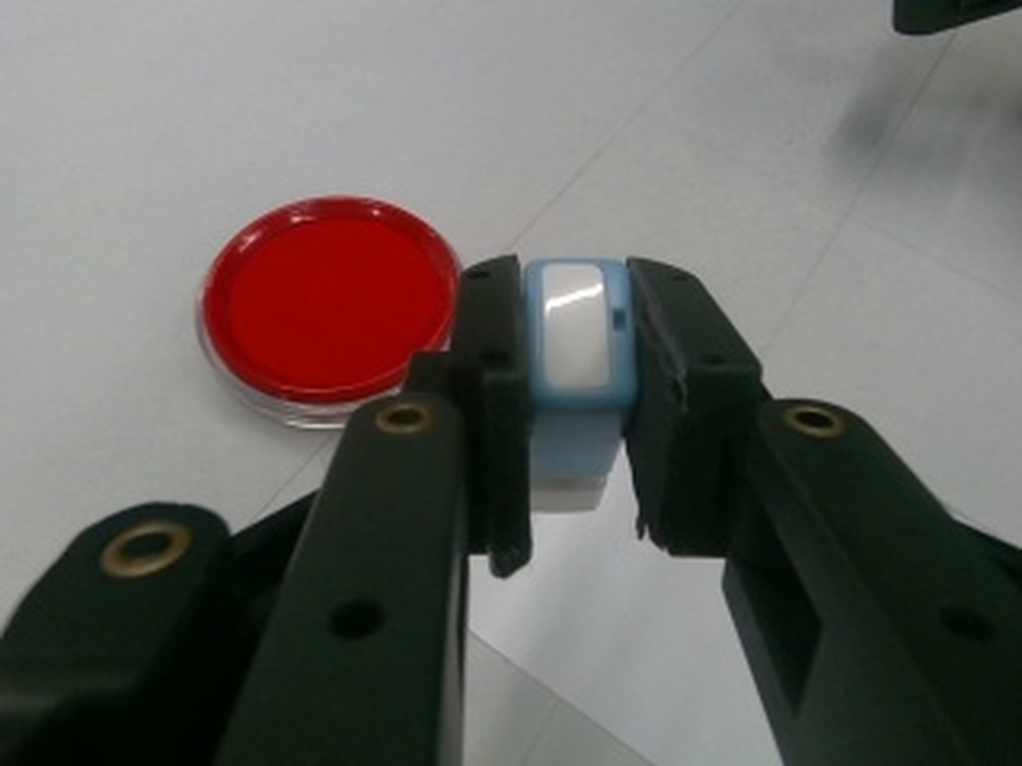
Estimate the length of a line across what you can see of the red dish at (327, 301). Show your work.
Real size ≈ 7.6 cm
Edge pixels: (231, 379), (424, 222)
Size in the image = √((424 - 231)² + (379 - 222)²) = 249 px
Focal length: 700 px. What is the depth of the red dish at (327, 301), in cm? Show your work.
Depth = focal length · real size / size in the image = 700 · 7.6 / 249 = 21.4 cm
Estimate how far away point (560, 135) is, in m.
0.272
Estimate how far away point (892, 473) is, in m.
0.070
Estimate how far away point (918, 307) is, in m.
0.241
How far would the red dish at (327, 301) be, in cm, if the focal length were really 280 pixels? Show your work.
Depth = focal length · real size / size in the image = 280 · 7.6 / 249 = 8.5 cm
